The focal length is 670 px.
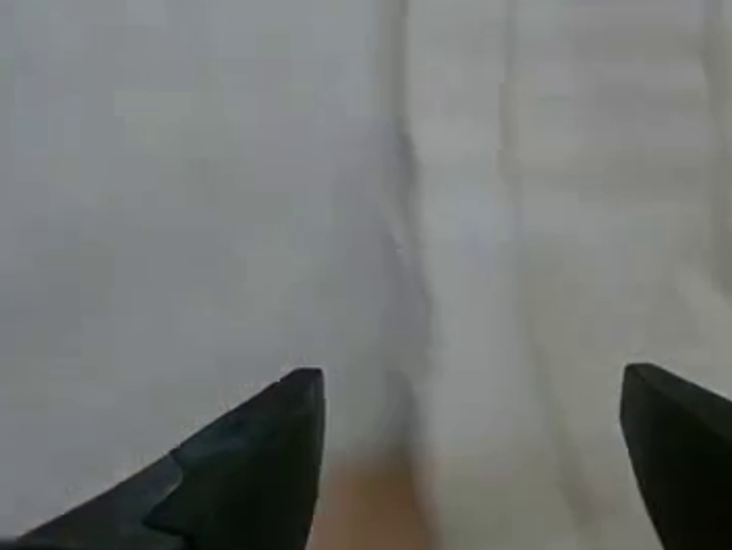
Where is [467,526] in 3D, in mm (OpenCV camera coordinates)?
(28, 68, 179)

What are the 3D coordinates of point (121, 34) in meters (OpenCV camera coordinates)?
(-0.051, -0.051, 0.146)

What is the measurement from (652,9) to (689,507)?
0.188m

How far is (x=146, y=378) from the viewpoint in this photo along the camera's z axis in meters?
0.145

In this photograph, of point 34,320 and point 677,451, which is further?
point 34,320

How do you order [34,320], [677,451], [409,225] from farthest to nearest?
[409,225] > [34,320] > [677,451]

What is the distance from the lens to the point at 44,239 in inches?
5.44

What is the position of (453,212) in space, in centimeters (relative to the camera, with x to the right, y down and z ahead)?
(2.4, -1.7, 18.1)

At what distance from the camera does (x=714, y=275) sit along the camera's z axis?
0.744 ft

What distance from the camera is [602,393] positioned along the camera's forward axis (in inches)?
7.95

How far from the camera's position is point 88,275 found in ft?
0.463

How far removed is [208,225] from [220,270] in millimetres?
10

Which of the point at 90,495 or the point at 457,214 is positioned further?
the point at 457,214

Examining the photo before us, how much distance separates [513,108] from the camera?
0.628 ft

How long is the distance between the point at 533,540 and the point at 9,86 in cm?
17.1

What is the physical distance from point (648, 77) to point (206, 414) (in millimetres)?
173

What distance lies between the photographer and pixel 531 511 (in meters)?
0.189

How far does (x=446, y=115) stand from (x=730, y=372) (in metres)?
0.140

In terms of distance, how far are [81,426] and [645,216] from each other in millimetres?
173

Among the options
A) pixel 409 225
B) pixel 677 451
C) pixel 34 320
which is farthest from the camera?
pixel 409 225

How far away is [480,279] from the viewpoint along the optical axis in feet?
0.603

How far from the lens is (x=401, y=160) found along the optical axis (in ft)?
0.572

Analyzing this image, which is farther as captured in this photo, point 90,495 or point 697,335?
point 697,335
